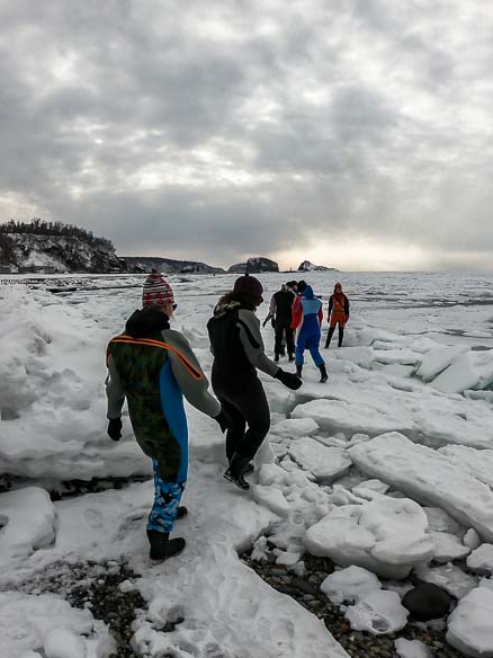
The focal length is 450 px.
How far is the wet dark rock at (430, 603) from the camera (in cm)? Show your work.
Opposite edges: (401, 601), (453, 601)
Real size ≈ 29.9 cm
Size in pixels = 453 - 401 = 52 px
Distance = focal length × real size / size in pixels = 450 × 29.9 / 52 = 258.8 cm
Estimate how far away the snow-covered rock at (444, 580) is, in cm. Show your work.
Opposite edges: (425, 566), (470, 590)
Real size ≈ 33.2 cm
Size in pixels = √((470 - 425)² + (590 - 566)²) = 51 px
Distance = focal length × real size / size in pixels = 450 × 33.2 / 51 = 292.9 cm
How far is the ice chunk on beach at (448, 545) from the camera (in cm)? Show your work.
Opposite edges: (433, 550), (470, 550)
Real size ≈ 25.9 cm
Size in pixels = 470 - 433 = 37 px
Distance = focal length × real size / size in pixels = 450 × 25.9 / 37 = 315.0 cm
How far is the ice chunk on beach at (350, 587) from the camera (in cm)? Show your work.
Opposite edges: (326, 597), (373, 573)
Real size ≈ 33.2 cm
Size in pixels = √((373 - 326)² + (597 - 573)²) = 53 px
Distance = focal length × real size / size in pixels = 450 × 33.2 / 53 = 281.9 cm
